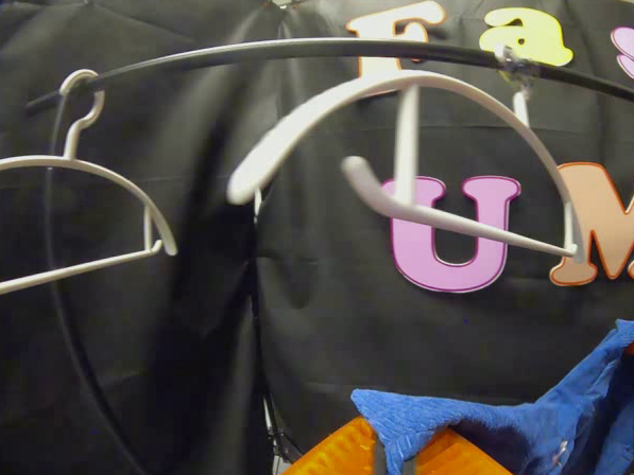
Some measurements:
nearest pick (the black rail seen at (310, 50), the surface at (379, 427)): The surface at (379, 427)
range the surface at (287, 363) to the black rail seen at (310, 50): 83.3 cm
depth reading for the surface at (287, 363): 85.1 cm
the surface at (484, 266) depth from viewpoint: 62.9 cm
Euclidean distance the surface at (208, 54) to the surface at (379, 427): 27.5 cm
